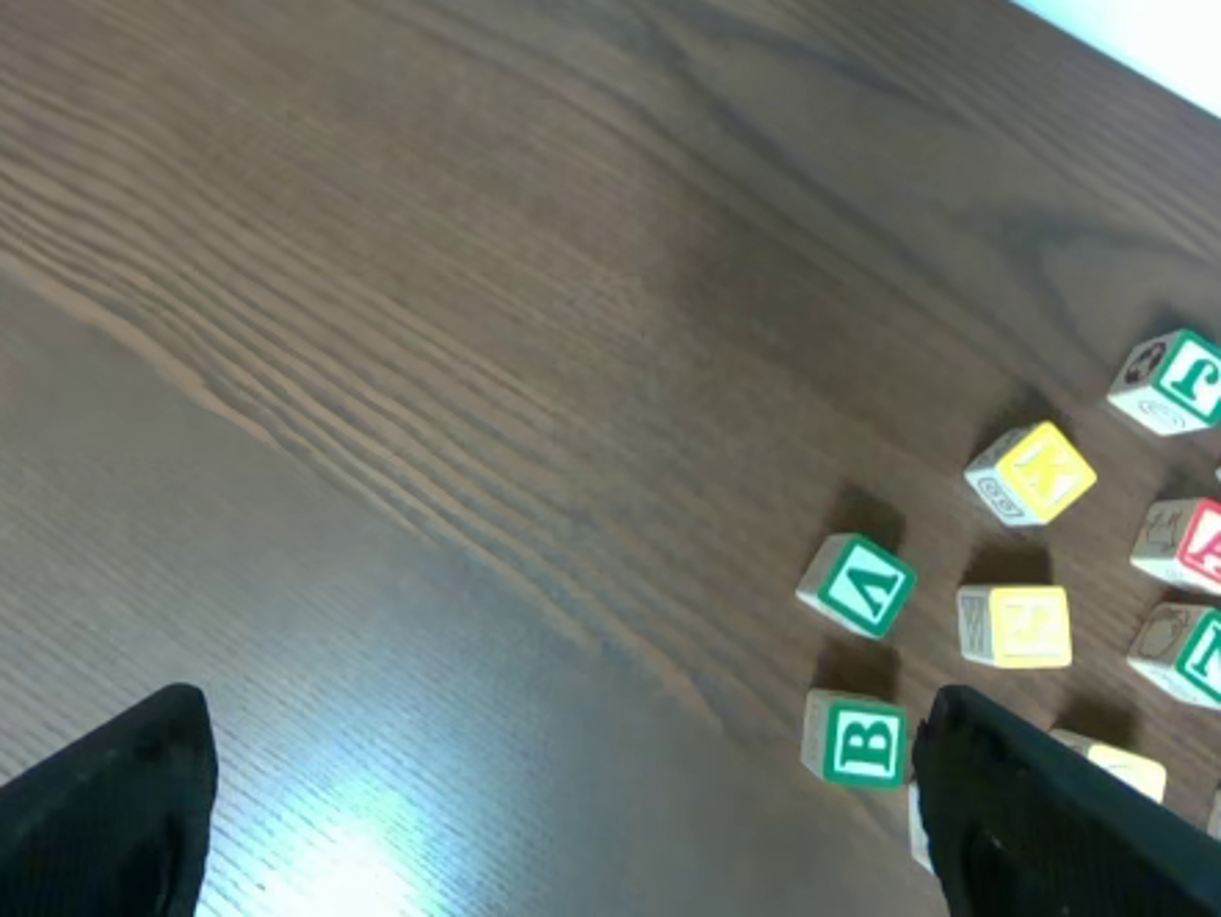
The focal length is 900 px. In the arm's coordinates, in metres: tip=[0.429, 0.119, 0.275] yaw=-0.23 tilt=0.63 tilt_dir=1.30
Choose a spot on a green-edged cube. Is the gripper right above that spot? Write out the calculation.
Green-edged cube: at (857, 584)
Where the gripper would land: (537, 619)
Error right in the picture ≈ 0.123 m
Error up in the picture ≈ 0.015 m
Picture right, in the arm's axes = (cos(yaw), sin(yaw)) = (cos(-0.23), sin(-0.23)) = (0.974, -0.228)
Picture up, in the arm's axes = (-sin(yaw), cos(yaw)) = (0.228, 0.974)
Move = error right × picture right + error up × picture up = 0.123 × (0.974, -0.228) + 0.015 × (0.228, 0.974) = (0.123, -0.013) m
Goal = tip + move = (0.429, 0.119) + (0.123, -0.013) = (0.552, 0.106) m
Length of the move = √(0.123² + (-0.013)²) = 0.124 m
Lined up (within 0.02 m)? 0.124 ≥ 0.02, so no
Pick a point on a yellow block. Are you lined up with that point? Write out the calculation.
Yellow block: at (1045, 473)
Where the gripper would land: (537, 619)
Error right in the picture ≈ 0.199 m
Error up in the picture ≈ 0.059 m
Picture right, in the arm's axes = (cos(yaw), sin(yaw)) = (cos(-0.23), sin(-0.23)) = (0.974, -0.228)
Picture up, in the arm's axes = (-sin(yaw), cos(yaw)) = (0.228, 0.974)
Move = error right × picture right + error up × picture up = 0.199 × (0.974, -0.228) + 0.059 × (0.228, 0.974) = (0.207, 0.012) m
Goal = tip + move = (0.429, 0.119) + (0.207, 0.012) = (0.636, 0.131) m
Length of the move = √(0.207² + 0.012²) = 0.207 m
Lined up (within 0.02 m)? 0.207 ≥ 0.02, so no
